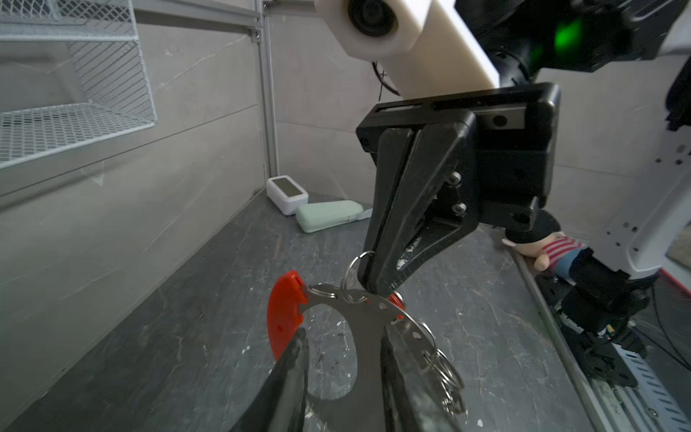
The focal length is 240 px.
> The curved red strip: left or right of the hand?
left
